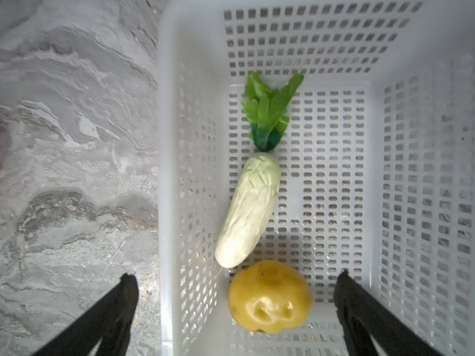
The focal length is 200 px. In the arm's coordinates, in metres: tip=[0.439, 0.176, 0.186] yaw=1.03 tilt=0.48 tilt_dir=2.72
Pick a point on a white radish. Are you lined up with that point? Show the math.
White radish: at (254, 199)
Going straight down, the gripper lands at: (242, 225)
Error right in the image ≈ 0.013 m
Error up in the image ≈ 0.025 m
Image right, in the arm's axes = (cos(yaw), sin(yaw)) = (cos(1.03), sin(1.03)) = (0.515, 0.857)
Image up, in the arm's axes = (-sin(yaw), cos(yaw)) = (-0.857, 0.515)
Move = error right × image right + error up × image up = 0.013 × (0.515, 0.857) + 0.025 × (-0.857, 0.515) = (-0.015, 0.024) m
New position = tip + move = (0.439, 0.176) + (-0.015, 0.024) = (0.424, 0.200) m
Length of the move = √((-0.015)² + 0.024²) = 0.028 m
Lined up (within 0.02 m)? 0.028 ≥ 0.02, so no
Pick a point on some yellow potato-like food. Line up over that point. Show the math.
Yellow potato-like food: at (270, 291)
Going straight down, the gripper lands at: (242, 225)
Error right in the image ≈ 0.029 m
Error up in the image ≈ -0.063 m
Image right, in the arm's axes = (cos(yaw), sin(yaw)) = (cos(1.03), sin(1.03)) = (0.515, 0.857)
Image up, in the arm's axes = (-sin(yaw), cos(yaw)) = (-0.857, 0.515)
Move = error right × image right + error up × image up = 0.029 × (0.515, 0.857) + (-0.063) × (-0.857, 0.515) = (0.069, -0.008) m
New position = tip + move = (0.439, 0.176) + (0.069, -0.008) = (0.508, 0.168) m
Length of the move = √(0.069² + (-0.008)²) = 0.069 m
Lined up already (within 0.02 m)? 0.069 ≥ 0.02, so no
